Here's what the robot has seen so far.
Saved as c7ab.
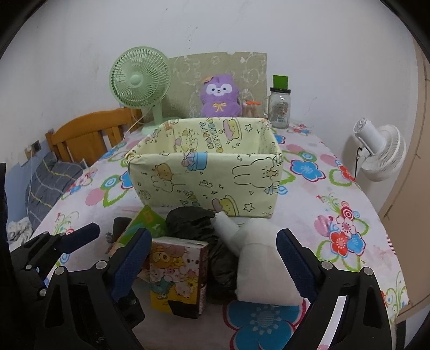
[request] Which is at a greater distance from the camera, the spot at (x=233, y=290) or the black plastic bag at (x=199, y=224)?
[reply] The black plastic bag at (x=199, y=224) is farther.
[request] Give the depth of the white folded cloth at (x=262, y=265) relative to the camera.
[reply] The camera is 13.1cm from the white folded cloth at (x=262, y=265).
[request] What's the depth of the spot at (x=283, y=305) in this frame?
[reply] Maybe 11.4cm.
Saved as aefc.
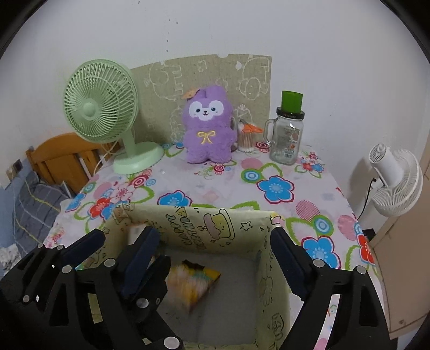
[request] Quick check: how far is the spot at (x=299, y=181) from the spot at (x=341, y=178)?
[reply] Looks like 42.7cm.
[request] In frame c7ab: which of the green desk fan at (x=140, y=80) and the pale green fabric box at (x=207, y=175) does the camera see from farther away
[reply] That's the green desk fan.
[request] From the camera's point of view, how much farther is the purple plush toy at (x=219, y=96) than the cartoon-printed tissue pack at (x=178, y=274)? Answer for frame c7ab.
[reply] The gap is 38.7cm.
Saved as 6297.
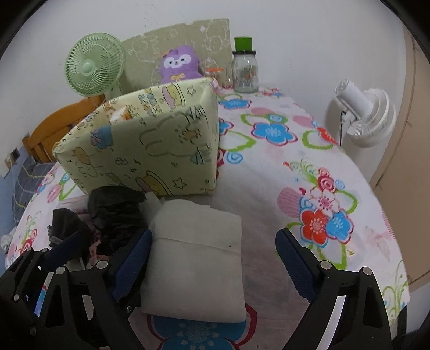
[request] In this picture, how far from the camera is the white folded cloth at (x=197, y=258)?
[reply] Around 10.1cm.
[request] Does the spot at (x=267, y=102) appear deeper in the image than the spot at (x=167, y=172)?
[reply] yes
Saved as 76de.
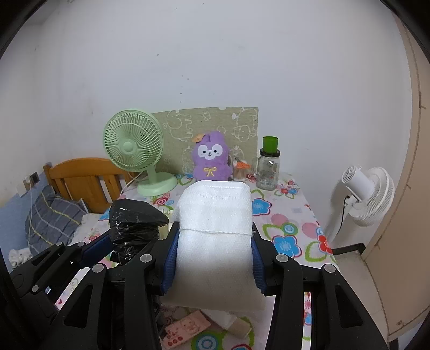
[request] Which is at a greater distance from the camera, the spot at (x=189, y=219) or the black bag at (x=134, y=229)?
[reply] The black bag at (x=134, y=229), it's more distant.
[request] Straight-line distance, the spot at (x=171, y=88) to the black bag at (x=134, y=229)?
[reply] Straight line: 61.8cm.
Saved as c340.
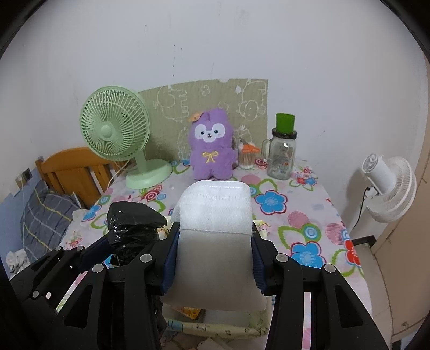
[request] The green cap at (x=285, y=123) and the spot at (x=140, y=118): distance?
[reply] Close to 36.4cm.
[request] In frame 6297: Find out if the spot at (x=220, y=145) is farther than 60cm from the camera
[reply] no
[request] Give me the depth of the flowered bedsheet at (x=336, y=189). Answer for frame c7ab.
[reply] Depth: 25.6cm.
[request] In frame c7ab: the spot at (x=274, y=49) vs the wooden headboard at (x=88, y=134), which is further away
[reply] the wooden headboard at (x=88, y=134)
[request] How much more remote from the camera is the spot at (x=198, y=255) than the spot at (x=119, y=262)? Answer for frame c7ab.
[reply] My estimate is 5.4cm.
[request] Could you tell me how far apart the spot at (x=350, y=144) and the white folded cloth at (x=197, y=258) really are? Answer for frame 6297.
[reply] Roughly 106.0cm.
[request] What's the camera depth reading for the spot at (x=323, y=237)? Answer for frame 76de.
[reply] Its depth is about 35.5cm.
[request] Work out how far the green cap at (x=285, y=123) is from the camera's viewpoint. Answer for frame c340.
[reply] Maybe 37.9cm.
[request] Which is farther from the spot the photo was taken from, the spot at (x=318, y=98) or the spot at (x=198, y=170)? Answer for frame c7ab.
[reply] That's the spot at (x=318, y=98).
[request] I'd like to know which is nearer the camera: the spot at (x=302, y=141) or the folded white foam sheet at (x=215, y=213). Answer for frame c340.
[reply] The folded white foam sheet at (x=215, y=213), I think.
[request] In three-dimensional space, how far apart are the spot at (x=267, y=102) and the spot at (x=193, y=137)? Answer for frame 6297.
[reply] Around 34.6cm.
